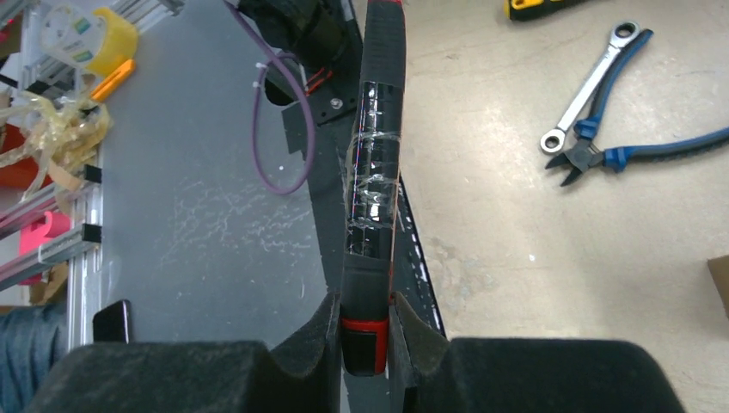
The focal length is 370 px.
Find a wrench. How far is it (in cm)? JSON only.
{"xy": [626, 30], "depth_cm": 33.8}
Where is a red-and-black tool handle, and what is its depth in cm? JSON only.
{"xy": [373, 168], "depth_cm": 12.4}
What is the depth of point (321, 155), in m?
0.448
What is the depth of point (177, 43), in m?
0.634
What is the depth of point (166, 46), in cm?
64.6
